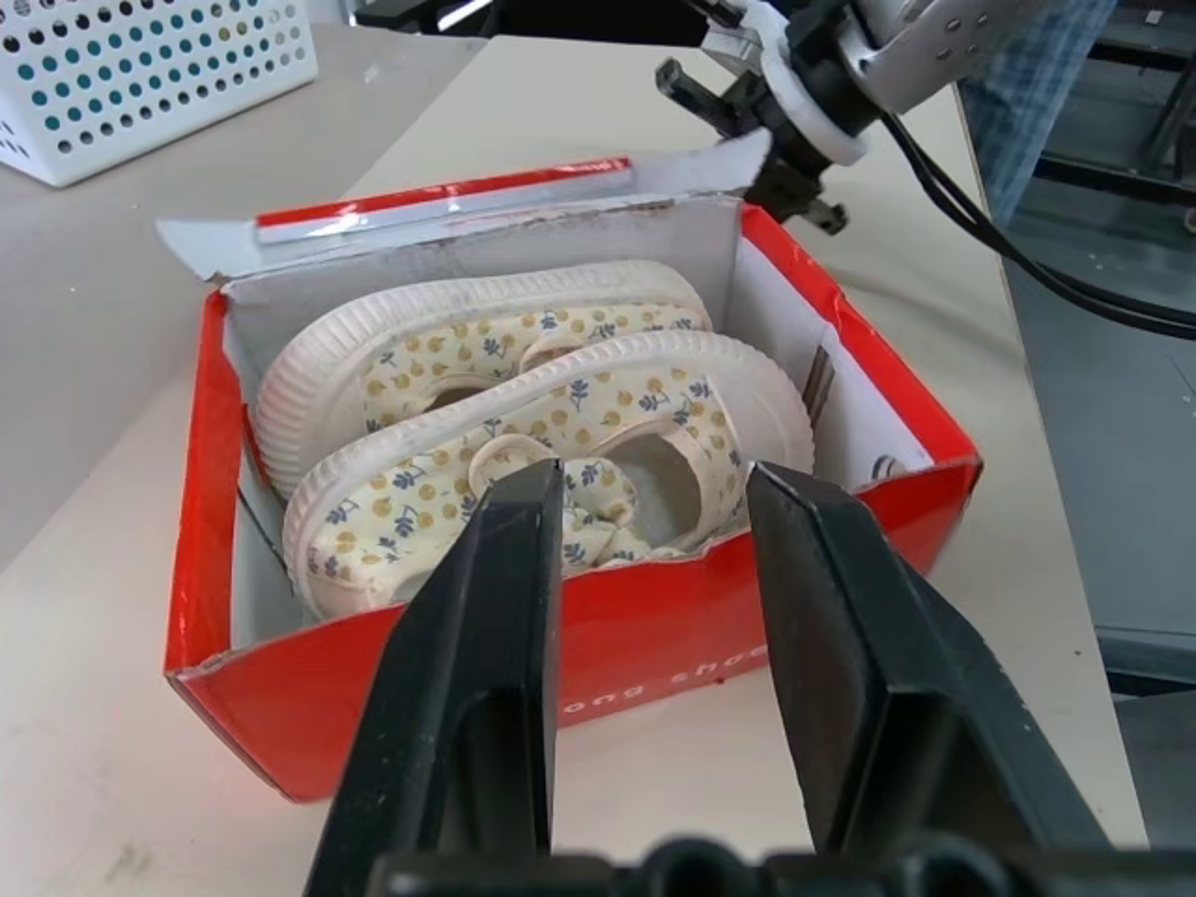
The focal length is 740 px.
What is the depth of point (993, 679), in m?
0.061
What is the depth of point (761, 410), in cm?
21.4
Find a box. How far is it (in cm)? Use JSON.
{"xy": [275, 681], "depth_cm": 14.0}
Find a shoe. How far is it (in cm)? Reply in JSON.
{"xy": [387, 355], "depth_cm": 21.3}
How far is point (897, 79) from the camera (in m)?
0.276
